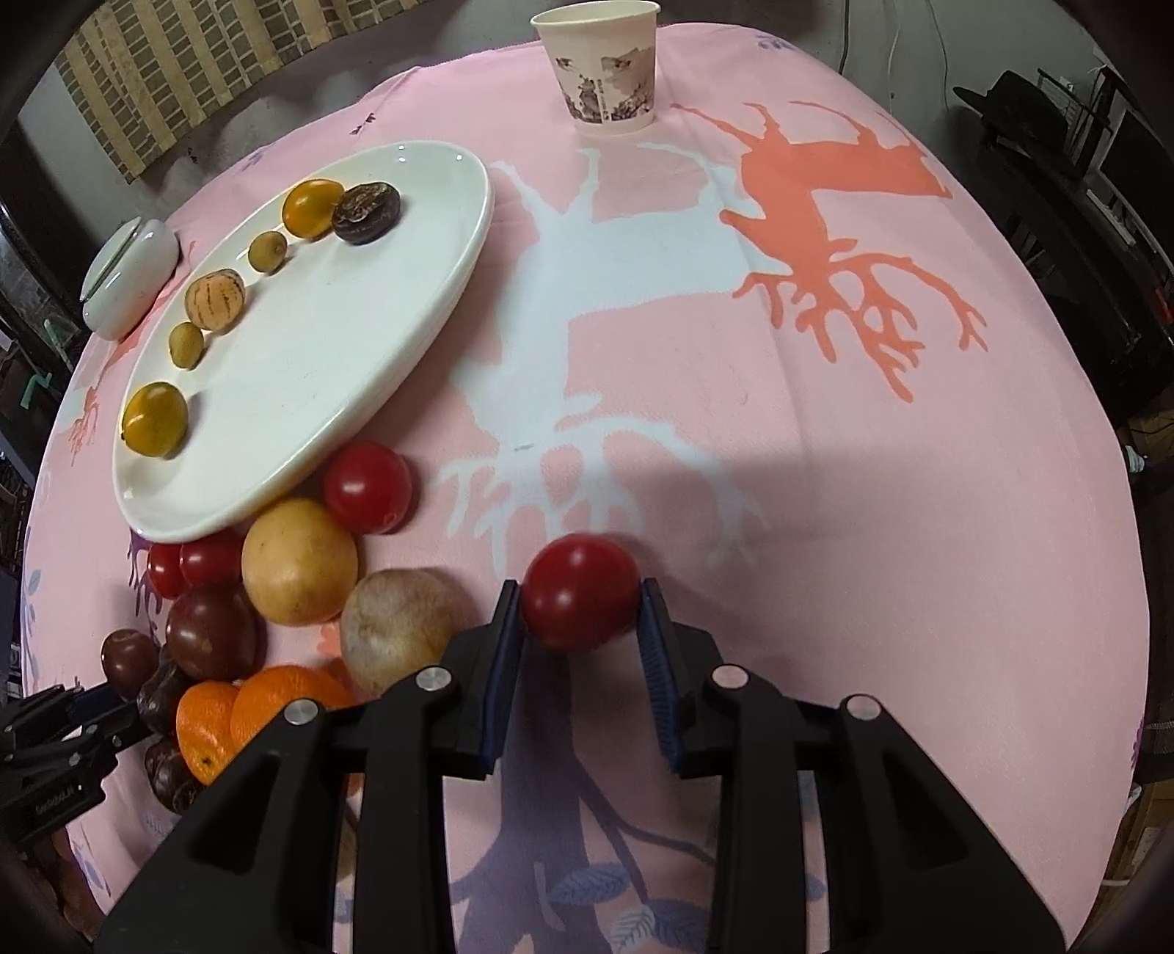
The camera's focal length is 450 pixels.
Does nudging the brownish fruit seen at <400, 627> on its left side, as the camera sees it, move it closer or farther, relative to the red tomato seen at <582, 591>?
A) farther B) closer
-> B) closer
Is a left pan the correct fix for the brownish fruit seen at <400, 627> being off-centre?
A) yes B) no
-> A) yes
